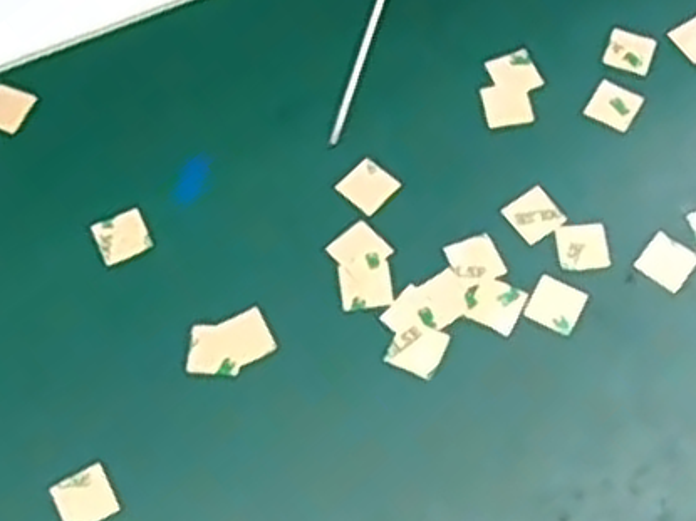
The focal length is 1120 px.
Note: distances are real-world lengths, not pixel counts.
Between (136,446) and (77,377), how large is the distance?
28mm

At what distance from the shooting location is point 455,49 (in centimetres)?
38.0

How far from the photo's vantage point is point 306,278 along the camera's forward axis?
0.346 metres

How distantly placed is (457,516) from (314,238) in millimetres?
96

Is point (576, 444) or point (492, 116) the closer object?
point (576, 444)

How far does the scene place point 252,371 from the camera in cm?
33.5

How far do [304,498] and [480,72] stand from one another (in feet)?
0.504

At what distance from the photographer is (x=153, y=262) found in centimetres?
35.2

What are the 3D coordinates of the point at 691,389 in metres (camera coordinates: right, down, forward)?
(0.102, 0.038, 0.329)

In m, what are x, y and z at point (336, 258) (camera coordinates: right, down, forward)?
(-0.004, -0.001, 0.349)

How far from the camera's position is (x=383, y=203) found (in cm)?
35.7

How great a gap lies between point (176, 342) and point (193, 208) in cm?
4.5

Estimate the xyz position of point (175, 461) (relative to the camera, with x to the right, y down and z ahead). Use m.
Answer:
(-0.049, 0.058, 0.325)

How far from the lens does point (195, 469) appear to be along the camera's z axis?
0.323 meters

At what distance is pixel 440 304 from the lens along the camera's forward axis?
342mm

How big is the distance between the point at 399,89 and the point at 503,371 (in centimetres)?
10.3

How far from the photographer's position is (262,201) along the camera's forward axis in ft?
1.175

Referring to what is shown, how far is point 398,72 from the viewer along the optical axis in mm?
375

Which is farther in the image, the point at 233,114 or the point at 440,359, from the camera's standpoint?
the point at 233,114

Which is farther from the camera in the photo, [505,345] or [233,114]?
[233,114]

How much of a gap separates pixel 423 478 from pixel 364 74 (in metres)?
0.137
